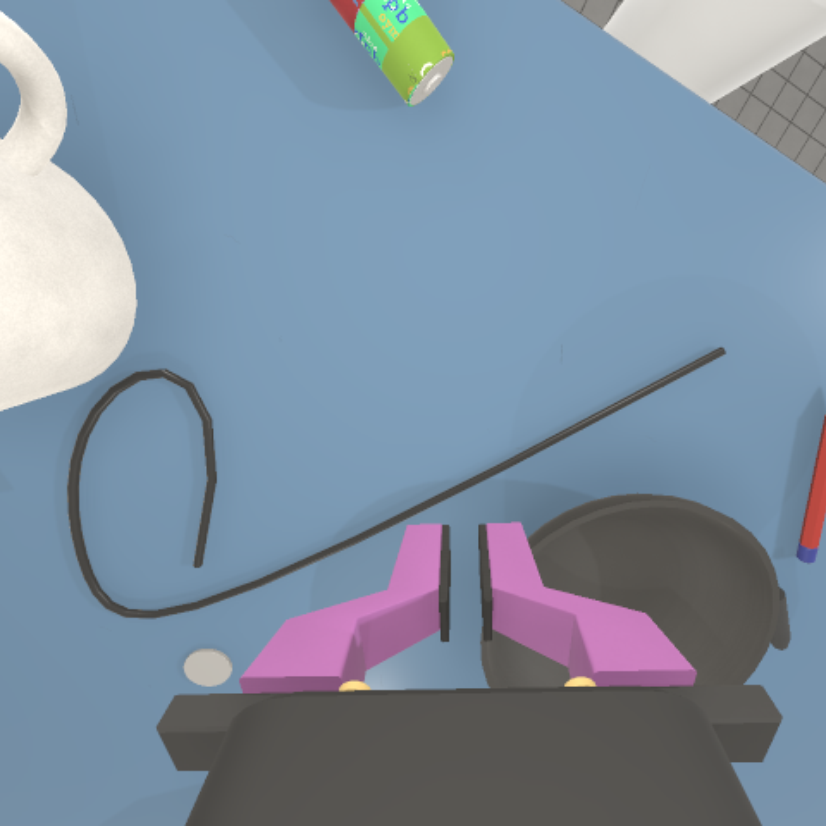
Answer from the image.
What is the separation between the fingertips and the coin @ x=207, y=666? Tell me briefly.
Distance is 0.192 meters.
On which side, left or right, of the fingers is the pencil @ x=821, y=480? Tell me briefly.
right
How much lateral travel brings the tool tip in line with the bowl @ x=658, y=577? Tell me briefly.
Roughly 0.101 meters to the right.
Would you say pixel x=69, y=398 is less than 0.081 meters from the gripper's fingertips?
no
I'm trying to aim at pixel x=449, y=52 — tell me the sideways and up/down shift. Tell me briefly.
Approximately 0.004 meters to the left and 0.125 meters up.
how far till the fingertips are even with the bowl @ x=658, y=577
Tell me briefly.
About 0.079 meters along the axis.
